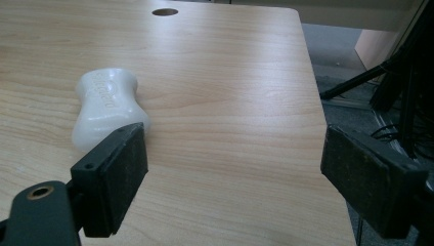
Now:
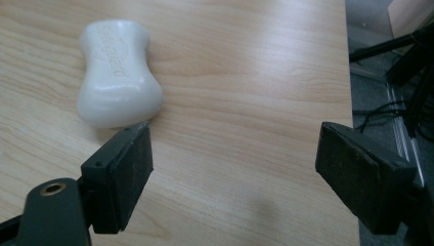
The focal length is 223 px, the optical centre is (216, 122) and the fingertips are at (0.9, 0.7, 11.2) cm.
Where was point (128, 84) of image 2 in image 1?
[118, 113]
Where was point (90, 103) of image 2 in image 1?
[84, 132]
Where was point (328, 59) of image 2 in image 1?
[296, 81]
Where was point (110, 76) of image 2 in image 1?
[101, 108]
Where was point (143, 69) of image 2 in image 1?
[132, 101]
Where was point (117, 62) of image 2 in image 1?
[108, 97]
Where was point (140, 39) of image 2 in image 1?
[128, 79]
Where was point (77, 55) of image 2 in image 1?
[74, 103]
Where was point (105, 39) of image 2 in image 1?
[98, 82]
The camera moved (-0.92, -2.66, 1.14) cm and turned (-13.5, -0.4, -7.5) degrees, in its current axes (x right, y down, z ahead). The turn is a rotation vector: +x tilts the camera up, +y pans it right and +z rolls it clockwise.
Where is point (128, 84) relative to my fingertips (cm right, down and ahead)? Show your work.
In image 1: (118, 113)
Lens distortion: small
Without the rotation = (118, 113) rotated by (13.5, 0.4, 7.5) degrees = (121, 46)
Disparity in y = 46 - 84 = -38 px
Pixels from centre = 46 - 122 = -76 px
Depth = (focal length * move down - pixels from centre * move ahead) / disparity = (223 * (-2.66) - (-76) * 1.14) / (-38) = (-593.18 - (-86.64)) / (-38) = -506.54 / (-38) = 13.3 cm
Right of the camera = (x - centre x) * depth / focal length = (128 - 216) * 13.3 / 223 = -5.2 cm
Down from the camera = (y - centre y) * depth / focal length = (84 - 122) * 13.3 / 223 = -2.3 cm
From the fingertips = (right, down, depth) - fingertips = (-5.2, -2.3, 13.3) - (0.9, 0.7, 11.2) = (-6.1, -3.0, 2.1) cm
Between the fingers? no
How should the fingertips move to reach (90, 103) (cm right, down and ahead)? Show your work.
In image 1: (84, 132)
Lens distortion: small
Without the rotation = (84, 132) rotated by (13.5, 0.4, 7.5) degrees = (86, 61)
Disparity in y = 61 - 103 = -42 px
Pixels from centre = 61 - 122 = -61 px
Depth = (focal length * move down - pixels from centre * move ahead) / disparity = (223 * (-2.66) - (-61) * 1.14) / (-42) = (-593.18 - (-69.54)) / (-42) = -523.64 / (-42) = 12.5 cm
Right of the camera = (x - centre x) * depth / focal length = (90 - 216) * 12.5 / 223 = -7.1 cm
Down from the camera = (y - centre y) * depth / focal length = (103 - 122) * 12.5 / 223 = -1.1 cm
From the fingertips = (right, down, depth) - fingertips = (-7.1, -1.1, 12.5) - (0.9, 0.7, 11.2) = (-8.0, -1.8, 1.3) cm
Between the fingers? no
